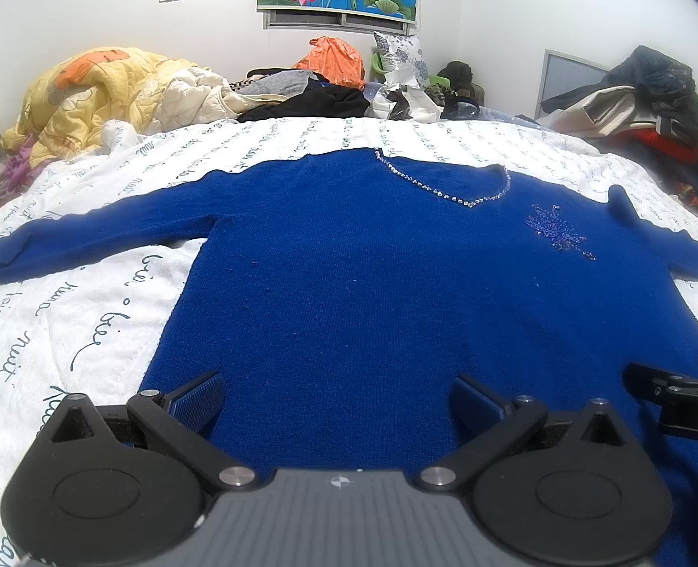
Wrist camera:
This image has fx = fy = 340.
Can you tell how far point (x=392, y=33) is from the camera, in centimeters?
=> 210.0
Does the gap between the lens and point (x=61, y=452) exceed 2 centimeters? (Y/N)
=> Y.
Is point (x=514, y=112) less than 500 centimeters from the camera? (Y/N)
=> Y.
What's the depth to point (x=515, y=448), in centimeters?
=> 7.0
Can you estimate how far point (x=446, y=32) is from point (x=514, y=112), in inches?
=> 35.5
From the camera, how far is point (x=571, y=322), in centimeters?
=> 18.2
